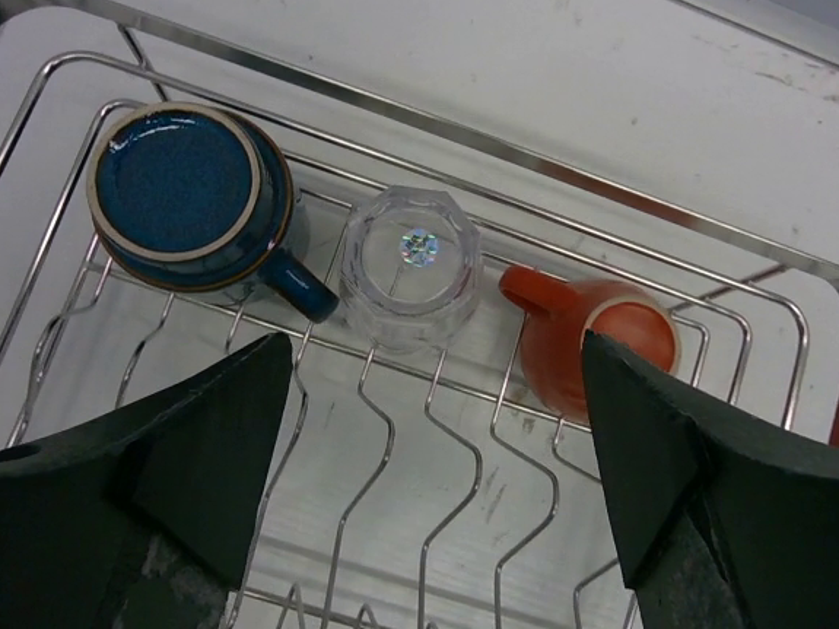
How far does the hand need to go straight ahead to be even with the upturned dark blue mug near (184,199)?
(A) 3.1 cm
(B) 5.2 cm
B

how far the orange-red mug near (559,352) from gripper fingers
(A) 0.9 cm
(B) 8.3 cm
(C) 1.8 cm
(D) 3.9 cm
B

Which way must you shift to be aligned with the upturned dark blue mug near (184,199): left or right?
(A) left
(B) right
A

